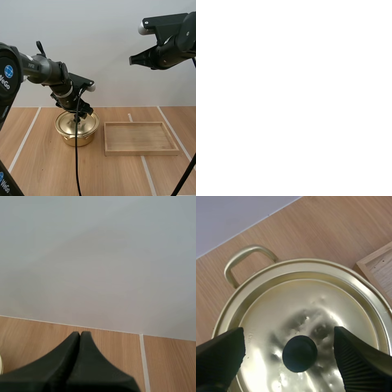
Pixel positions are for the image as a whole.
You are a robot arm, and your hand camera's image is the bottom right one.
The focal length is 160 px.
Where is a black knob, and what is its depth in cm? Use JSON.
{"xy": [299, 353], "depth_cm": 11.6}
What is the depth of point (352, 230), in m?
0.241
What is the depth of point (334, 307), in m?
0.150
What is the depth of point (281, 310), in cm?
15.2
